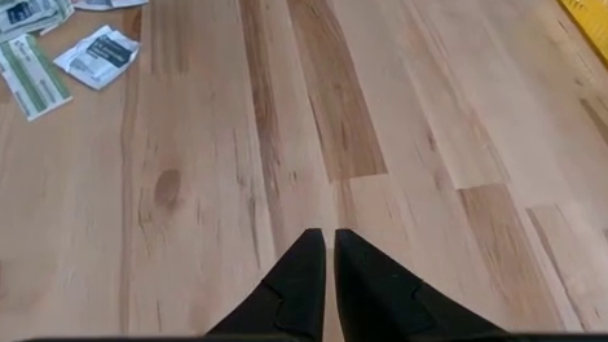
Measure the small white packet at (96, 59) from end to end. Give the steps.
Real span ≈ 5.4 cm
Edge pixels: (75, 76), (126, 37)
Span in the image = √((126 − 75)² + (76 − 37)²) = 64 px
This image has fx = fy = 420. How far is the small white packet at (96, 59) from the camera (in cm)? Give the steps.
Distance from the camera = focal length × real span / span in the image = 420 × 5.4 / 64 = 35.4 cm
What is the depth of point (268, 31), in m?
0.367
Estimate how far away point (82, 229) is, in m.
0.263
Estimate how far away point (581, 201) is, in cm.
29.2
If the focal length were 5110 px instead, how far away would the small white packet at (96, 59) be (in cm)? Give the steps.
Distance from the camera = focal length × real span / span in the image = 5110 × 5.4 / 64 = 431.2 cm
